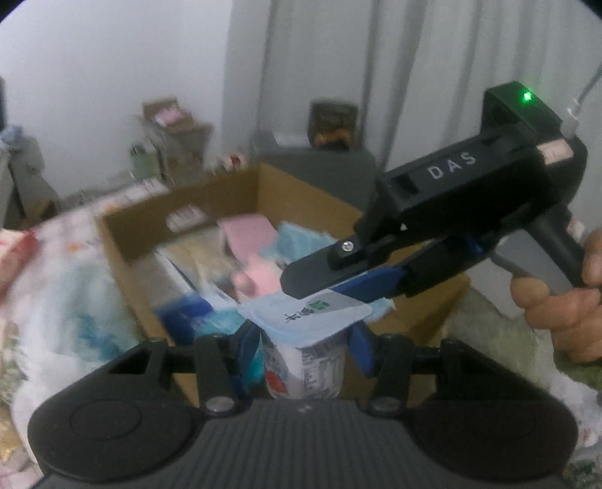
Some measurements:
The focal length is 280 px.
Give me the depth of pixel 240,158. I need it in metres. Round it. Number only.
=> 1.62
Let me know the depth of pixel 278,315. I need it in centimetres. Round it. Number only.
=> 13
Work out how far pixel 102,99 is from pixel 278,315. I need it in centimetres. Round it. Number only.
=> 200
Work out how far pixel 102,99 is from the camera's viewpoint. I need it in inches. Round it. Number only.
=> 49
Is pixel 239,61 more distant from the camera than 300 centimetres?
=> No.
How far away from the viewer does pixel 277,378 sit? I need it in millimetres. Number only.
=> 129
